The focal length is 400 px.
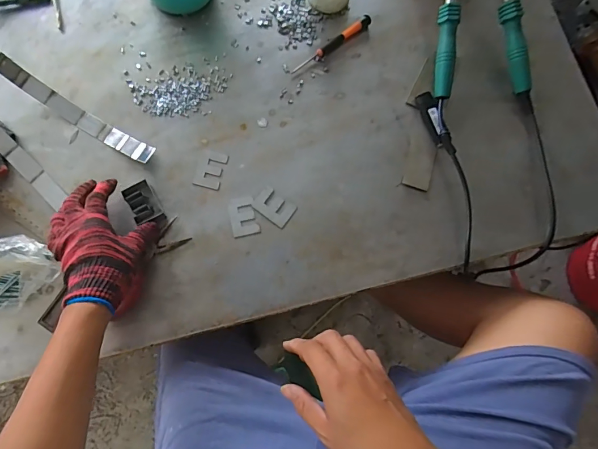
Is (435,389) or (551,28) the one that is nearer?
(435,389)

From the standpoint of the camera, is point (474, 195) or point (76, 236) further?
point (474, 195)

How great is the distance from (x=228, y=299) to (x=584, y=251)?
1.242 metres

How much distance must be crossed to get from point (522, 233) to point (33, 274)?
648mm

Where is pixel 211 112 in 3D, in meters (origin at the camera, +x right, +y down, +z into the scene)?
(-0.130, -0.163, 0.571)

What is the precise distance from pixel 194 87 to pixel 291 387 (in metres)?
0.431

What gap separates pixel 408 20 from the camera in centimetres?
64.3

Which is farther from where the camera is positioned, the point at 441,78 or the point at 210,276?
the point at 441,78

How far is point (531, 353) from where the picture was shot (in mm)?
536

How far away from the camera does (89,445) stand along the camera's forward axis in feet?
3.619

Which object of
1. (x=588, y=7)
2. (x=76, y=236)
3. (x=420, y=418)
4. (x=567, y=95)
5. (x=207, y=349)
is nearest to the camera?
(x=76, y=236)

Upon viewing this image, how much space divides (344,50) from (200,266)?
15.24 inches

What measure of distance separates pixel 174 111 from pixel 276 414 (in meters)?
0.434

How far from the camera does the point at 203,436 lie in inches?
17.61

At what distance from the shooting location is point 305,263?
543mm

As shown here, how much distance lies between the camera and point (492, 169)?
1.947ft

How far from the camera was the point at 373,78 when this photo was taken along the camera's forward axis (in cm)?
61.5

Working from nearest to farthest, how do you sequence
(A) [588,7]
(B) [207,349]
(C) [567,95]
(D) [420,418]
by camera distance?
1. (D) [420,418]
2. (B) [207,349]
3. (C) [567,95]
4. (A) [588,7]

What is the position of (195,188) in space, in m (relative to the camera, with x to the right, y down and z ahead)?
(-0.146, -0.051, 0.542)

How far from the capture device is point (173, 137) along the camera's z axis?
55.6 cm

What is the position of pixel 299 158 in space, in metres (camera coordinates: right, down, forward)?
(-0.004, -0.094, 0.574)

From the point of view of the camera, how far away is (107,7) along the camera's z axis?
584mm

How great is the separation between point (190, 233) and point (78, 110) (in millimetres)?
247
